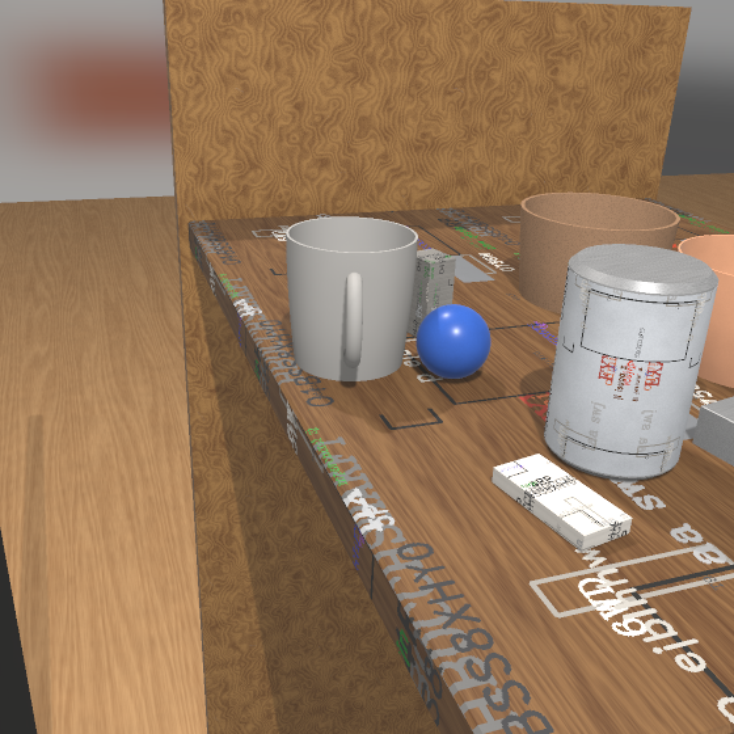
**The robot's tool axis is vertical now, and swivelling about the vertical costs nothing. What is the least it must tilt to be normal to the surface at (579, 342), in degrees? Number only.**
90

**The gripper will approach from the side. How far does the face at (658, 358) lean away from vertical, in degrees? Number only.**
0

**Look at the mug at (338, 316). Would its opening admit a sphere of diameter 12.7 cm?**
no

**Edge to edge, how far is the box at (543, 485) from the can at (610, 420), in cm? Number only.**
1.5

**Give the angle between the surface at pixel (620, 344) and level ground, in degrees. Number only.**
90

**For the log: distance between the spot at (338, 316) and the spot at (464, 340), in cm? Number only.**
8.0

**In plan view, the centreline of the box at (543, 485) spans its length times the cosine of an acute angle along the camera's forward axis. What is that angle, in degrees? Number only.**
31

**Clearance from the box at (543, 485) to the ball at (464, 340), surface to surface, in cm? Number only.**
9.7

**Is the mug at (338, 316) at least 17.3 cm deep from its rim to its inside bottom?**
no

